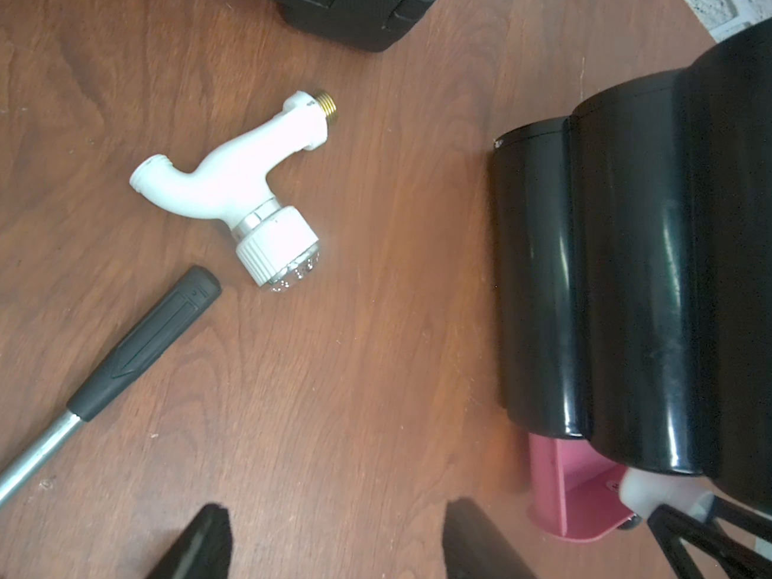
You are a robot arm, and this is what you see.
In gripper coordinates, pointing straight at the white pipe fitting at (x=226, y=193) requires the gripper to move up.
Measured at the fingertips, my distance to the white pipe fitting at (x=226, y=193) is 14.1 centimeters.
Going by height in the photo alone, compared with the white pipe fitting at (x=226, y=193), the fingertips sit lower.
